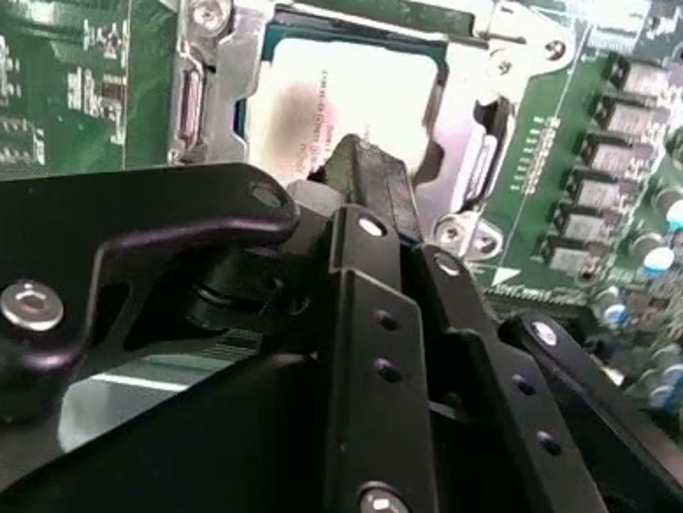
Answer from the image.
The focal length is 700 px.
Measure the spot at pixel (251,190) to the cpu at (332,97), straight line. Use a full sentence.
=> Measured point to point, the spot at pixel (251,190) and the cpu at (332,97) are 2.2 inches apart.
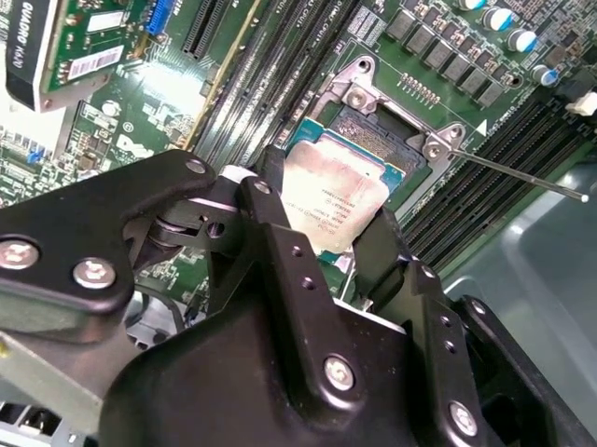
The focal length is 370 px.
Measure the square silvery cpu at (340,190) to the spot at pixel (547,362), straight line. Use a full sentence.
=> Measured point to point, the square silvery cpu at (340,190) and the spot at pixel (547,362) are 4.5 inches apart.
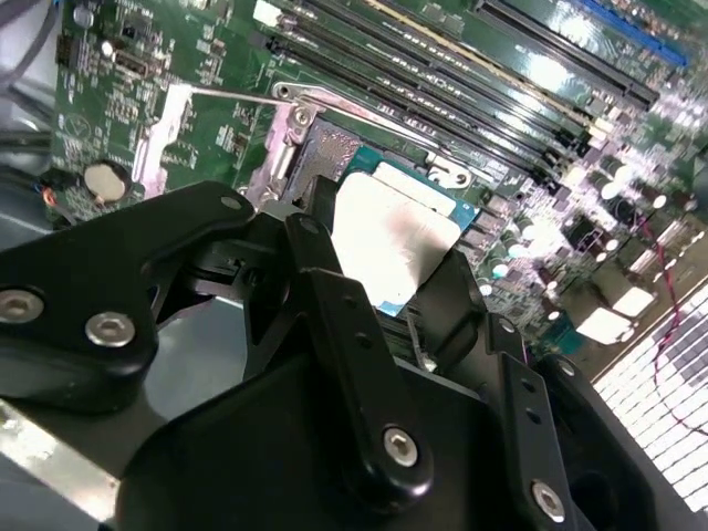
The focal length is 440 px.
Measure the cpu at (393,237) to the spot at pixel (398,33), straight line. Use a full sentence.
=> Measured point to point, the cpu at (393,237) and the spot at pixel (398,33) are 3.6 inches apart.
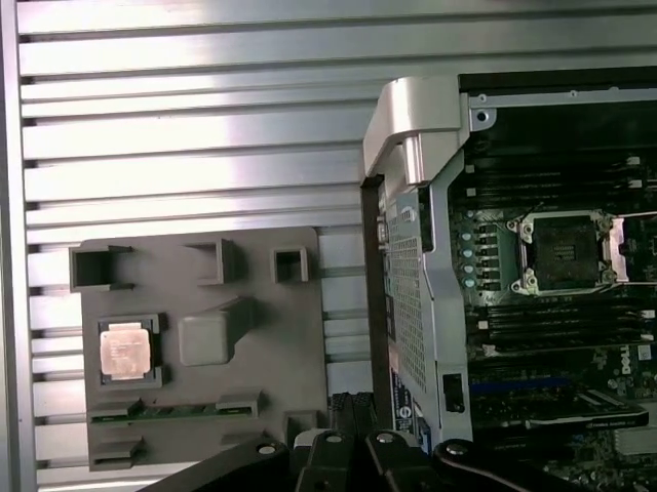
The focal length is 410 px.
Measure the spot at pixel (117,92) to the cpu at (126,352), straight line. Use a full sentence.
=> Measured point to point, the spot at pixel (117,92) and the cpu at (126,352) are 9.5 inches apart.
